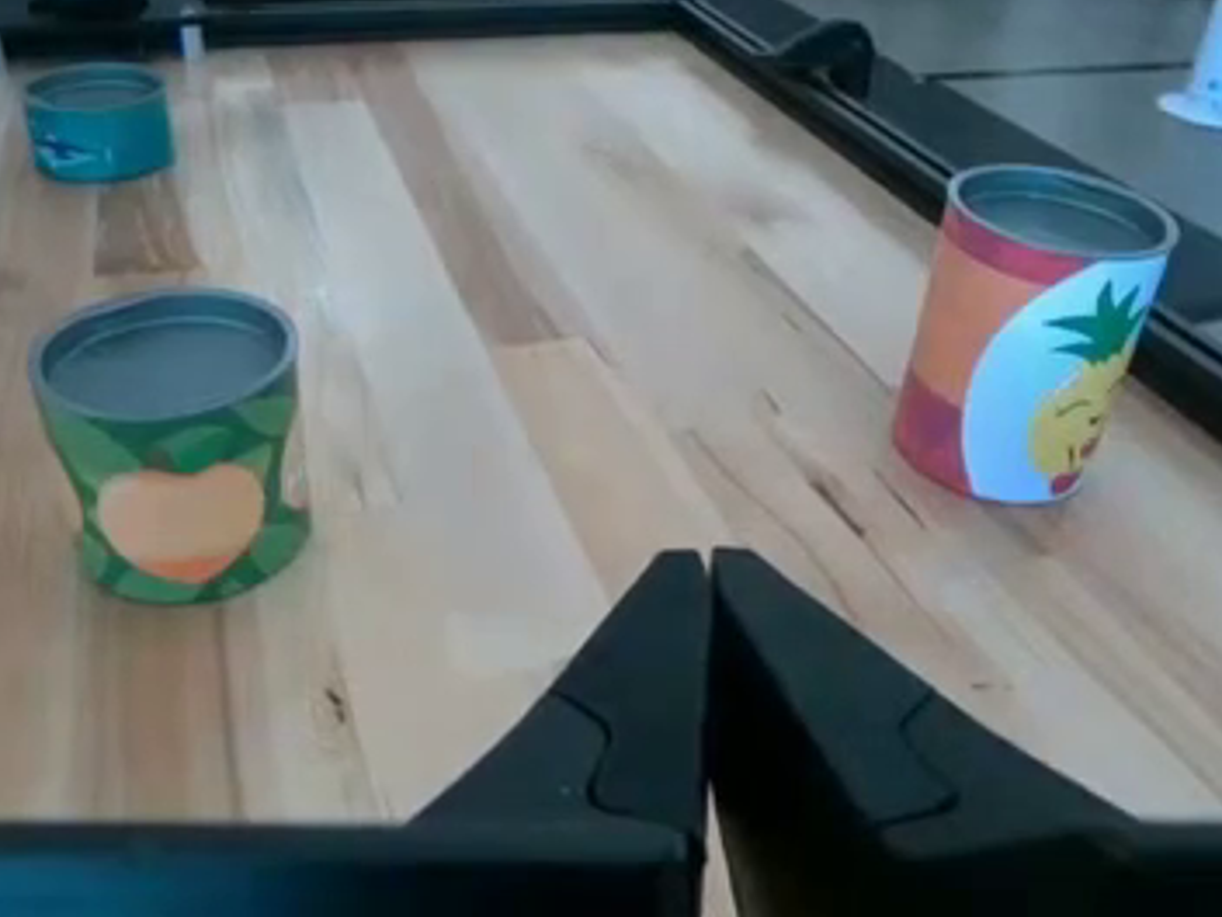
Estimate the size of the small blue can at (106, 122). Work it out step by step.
Physical size ~ 6.0 cm
Edge pixels: (28, 132), (166, 115)
Size in the image = sqrt((166 - 28)**2 + (132 - 115)**2) = 139 px
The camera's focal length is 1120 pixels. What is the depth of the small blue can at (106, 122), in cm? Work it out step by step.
Depth = focal length * physical size / size in the image = 1120 * 6.0 / 139 = 48.3 cm
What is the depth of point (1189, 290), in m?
2.605
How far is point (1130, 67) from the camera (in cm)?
397.8
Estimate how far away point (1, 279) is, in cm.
42.7
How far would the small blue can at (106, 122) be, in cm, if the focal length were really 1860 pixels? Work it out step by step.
Depth = focal length * physical size / size in the image = 1860 * 6.0 / 139 = 80.3 cm
